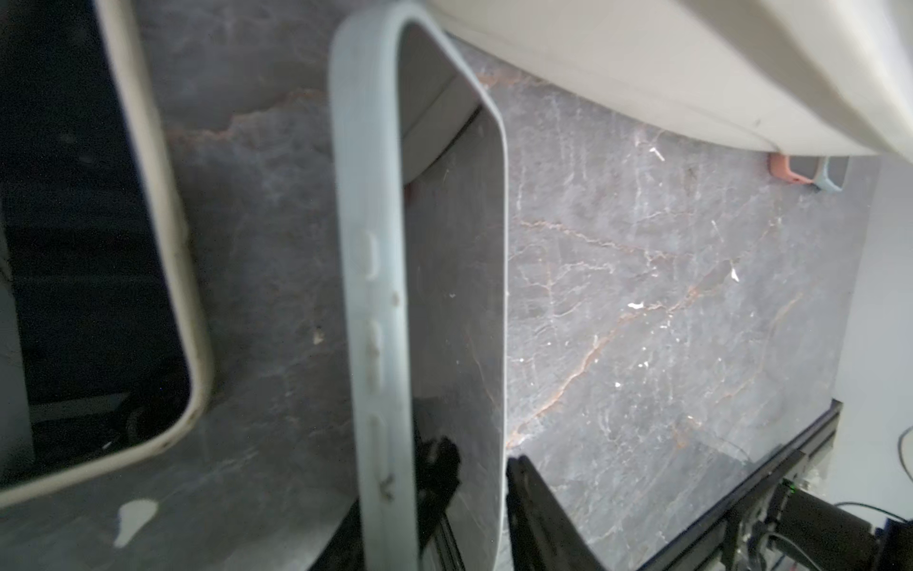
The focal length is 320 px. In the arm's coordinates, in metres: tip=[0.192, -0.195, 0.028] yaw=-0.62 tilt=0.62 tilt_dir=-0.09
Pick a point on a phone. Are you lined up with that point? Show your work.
Phone: at (106, 363)
Going straight down, the gripper lands at: (422, 432)
Error right in the picture: about -0.072 m
Error up in the picture: about 0.042 m
Picture right, in the arm's axes = (cos(yaw), sin(yaw)) = (cos(-0.62), sin(-0.62)) = (0.814, -0.581)
Picture up, in the arm's axes = (-sin(yaw), cos(yaw)) = (0.581, 0.814)
Move = error right * picture right + error up * picture up = -0.072 * (0.814, -0.581) + 0.042 * (0.581, 0.814) = (-0.034, 0.076) m
New position = tip + move = (0.192, -0.195) + (-0.034, 0.076) = (0.158, -0.119) m
Distance to move = sqrt((-0.034)^2 + 0.076^2) = 0.083 m
Lined up (within 0.02 m)? 0.083 >= 0.02, so no
